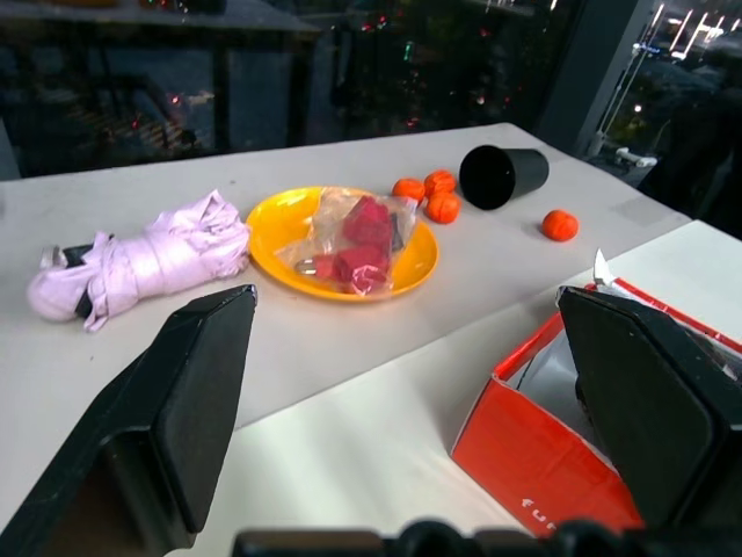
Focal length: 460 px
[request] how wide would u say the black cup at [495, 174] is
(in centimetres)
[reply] 7 centimetres
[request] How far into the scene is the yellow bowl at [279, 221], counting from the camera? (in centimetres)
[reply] 47 centimetres from the camera.
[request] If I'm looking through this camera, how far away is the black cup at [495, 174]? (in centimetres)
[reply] Approximately 60 centimetres.
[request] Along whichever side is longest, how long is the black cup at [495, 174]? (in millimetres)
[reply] I'd say 115 millimetres.
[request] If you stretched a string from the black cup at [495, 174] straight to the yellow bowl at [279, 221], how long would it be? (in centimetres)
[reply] Somewhere around 30 centimetres.
